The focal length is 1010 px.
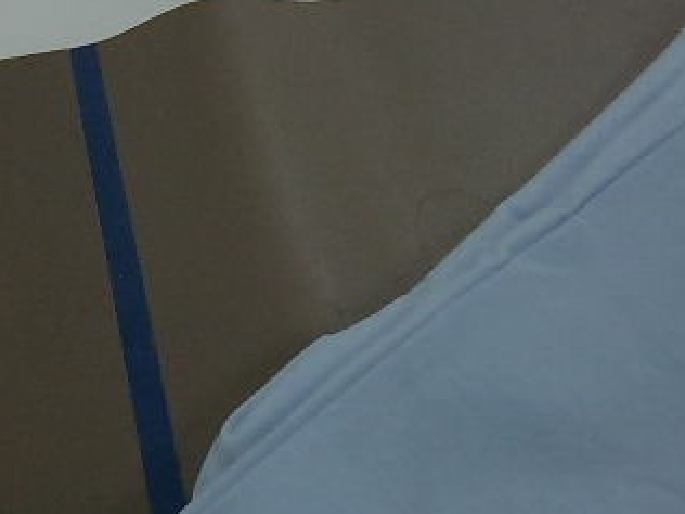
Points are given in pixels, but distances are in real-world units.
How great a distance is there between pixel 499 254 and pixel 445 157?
0.139 ft

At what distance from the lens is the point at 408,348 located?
1.002 ft

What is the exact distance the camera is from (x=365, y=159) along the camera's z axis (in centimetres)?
34.5

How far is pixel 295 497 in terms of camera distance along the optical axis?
27.5 cm

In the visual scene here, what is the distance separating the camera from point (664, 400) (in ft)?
0.988

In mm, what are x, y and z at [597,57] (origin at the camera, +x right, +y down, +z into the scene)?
(92, -72, 376)

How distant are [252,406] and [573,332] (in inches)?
3.96

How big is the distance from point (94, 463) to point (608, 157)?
197mm

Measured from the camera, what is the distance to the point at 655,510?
28.2 cm

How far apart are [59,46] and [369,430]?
313 mm

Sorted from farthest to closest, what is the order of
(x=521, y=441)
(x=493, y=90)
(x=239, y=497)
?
(x=493, y=90) > (x=521, y=441) > (x=239, y=497)

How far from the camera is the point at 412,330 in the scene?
1.015 ft

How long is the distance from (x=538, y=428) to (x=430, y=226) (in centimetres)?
7.5

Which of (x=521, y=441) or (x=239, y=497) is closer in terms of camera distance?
(x=239, y=497)

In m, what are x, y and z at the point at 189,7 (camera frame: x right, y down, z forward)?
(-0.058, -0.094, 0.377)

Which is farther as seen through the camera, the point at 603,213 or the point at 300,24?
the point at 300,24

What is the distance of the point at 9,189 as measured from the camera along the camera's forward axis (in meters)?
0.330

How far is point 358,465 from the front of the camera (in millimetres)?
283

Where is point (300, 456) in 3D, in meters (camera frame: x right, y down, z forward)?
(-0.012, 0.056, 0.281)

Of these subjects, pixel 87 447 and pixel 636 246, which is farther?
pixel 636 246

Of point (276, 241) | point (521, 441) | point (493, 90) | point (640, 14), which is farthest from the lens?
point (640, 14)

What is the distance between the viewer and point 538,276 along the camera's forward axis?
322 mm

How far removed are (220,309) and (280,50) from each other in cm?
11.1
